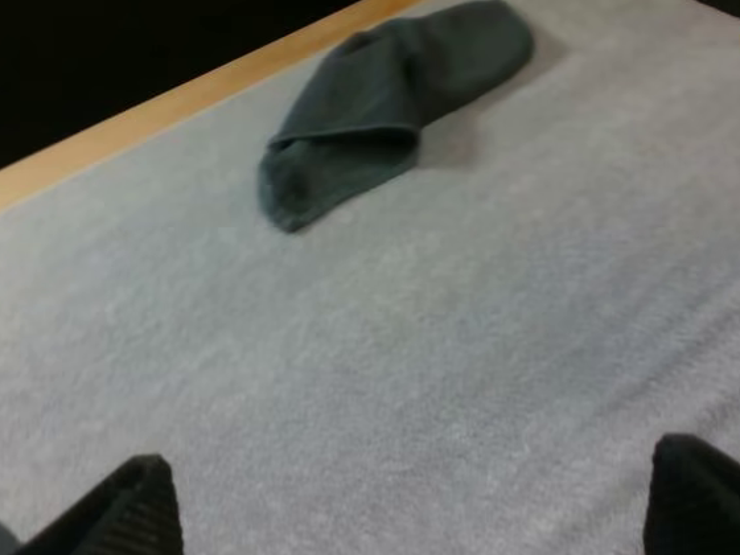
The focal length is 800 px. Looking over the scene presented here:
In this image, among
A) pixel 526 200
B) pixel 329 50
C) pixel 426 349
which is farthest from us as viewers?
pixel 329 50

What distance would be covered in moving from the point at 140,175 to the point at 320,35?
0.787ft

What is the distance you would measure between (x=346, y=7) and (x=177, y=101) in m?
0.211

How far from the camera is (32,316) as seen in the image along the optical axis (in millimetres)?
558

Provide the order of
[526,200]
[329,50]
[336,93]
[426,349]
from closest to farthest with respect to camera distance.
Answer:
[426,349]
[526,200]
[336,93]
[329,50]

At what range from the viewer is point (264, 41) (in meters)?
0.821

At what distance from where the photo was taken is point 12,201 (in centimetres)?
65.1

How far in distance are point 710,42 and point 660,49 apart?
4.2cm

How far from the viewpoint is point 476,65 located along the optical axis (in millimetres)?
677

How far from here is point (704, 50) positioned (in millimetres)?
686

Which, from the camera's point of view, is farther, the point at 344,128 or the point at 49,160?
the point at 49,160

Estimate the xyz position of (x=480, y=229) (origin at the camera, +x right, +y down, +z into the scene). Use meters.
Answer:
(0.077, -0.034, 0.565)

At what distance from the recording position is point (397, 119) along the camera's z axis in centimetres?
60.2

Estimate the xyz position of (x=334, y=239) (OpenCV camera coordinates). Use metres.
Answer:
(-0.025, -0.027, 0.577)

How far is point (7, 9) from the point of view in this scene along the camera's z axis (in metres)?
0.727

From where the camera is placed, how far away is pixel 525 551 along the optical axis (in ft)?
1.316

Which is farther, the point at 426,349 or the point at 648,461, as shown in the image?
the point at 426,349

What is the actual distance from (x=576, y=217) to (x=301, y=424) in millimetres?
242

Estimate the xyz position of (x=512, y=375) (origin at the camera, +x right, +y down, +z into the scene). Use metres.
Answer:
(0.084, 0.058, 0.475)

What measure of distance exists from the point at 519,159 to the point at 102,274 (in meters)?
0.319

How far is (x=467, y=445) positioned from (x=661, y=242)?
0.202 metres

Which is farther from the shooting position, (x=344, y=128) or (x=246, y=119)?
(x=246, y=119)

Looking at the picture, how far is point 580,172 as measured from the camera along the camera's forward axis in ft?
1.952
